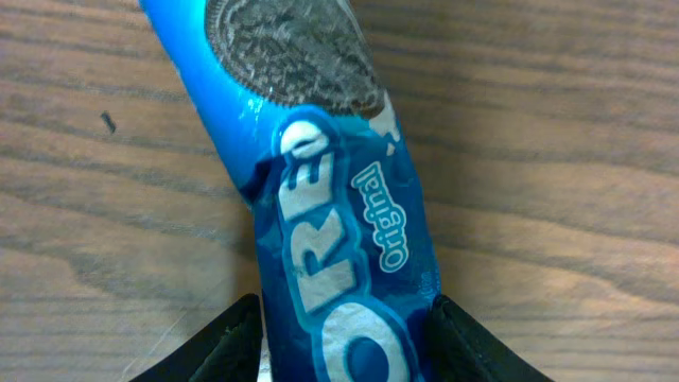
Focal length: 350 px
Query: Would you say the spot at pixel <360, 66> sits under 100 millimeters away from the camera? (yes/no)
Result: yes
Query: Would you say the spot at pixel <538, 166> sits under 50 millimeters away from the camera? (yes/no)
Result: no
Query: Would you say the spot at pixel <636, 48> sits under 70 millimeters away from the camera? (yes/no)
Result: no
Query: Would you say the spot at pixel <662, 216> sits under 250 millimeters away from the camera? (yes/no)
Result: yes
Query: Would you say the spot at pixel <504, 97> sits under 220 millimeters away from the camera? (yes/no)
Result: yes
Query: Would you say the spot at pixel <14, 285> sits under 200 millimeters away from the camera? (yes/no)
Result: yes
Query: How long would a straight line from the spot at pixel <504, 97> to the spot at pixel <636, 48> be? Use millimeters. No need to be exact.
Result: 52
Query: How far into the scene is the spot at pixel <604, 271>, counting from the camera? Use millimeters. No need to be exact.
Result: 116
